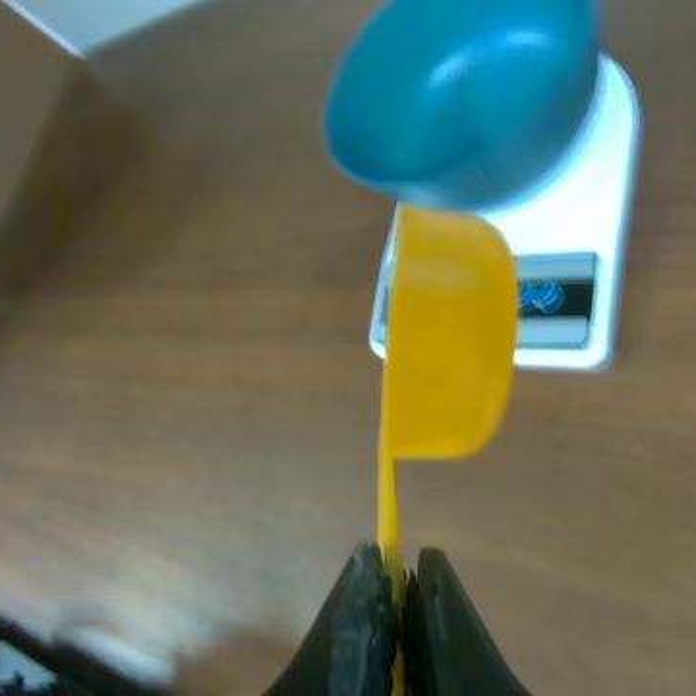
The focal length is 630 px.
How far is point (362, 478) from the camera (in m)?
0.396
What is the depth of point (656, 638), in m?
0.280
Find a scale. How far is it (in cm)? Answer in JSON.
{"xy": [561, 223], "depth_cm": 36.1}
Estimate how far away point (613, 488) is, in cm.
31.4
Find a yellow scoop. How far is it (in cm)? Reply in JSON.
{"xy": [449, 341], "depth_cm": 13.3}
